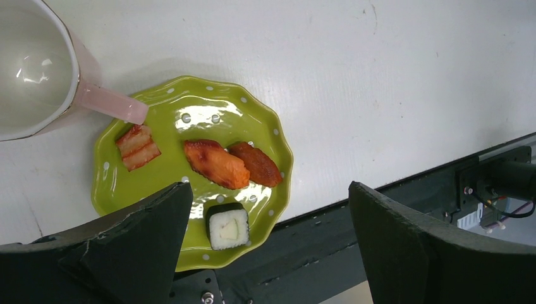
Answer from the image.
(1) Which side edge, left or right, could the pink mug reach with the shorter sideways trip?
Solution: left
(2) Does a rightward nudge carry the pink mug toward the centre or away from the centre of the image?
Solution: toward the centre
